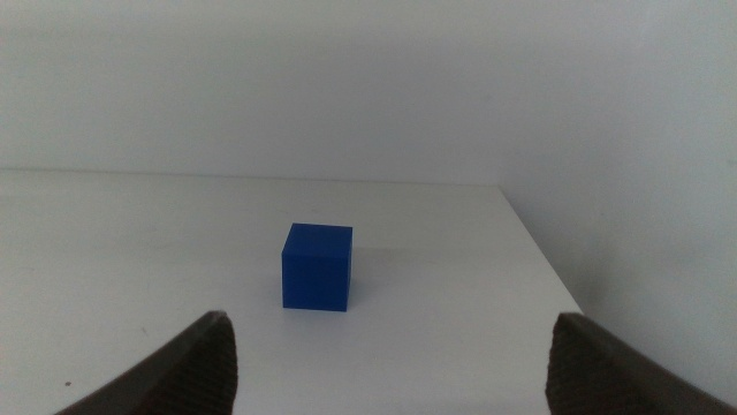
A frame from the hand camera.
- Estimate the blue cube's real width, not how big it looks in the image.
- About 52 mm across.
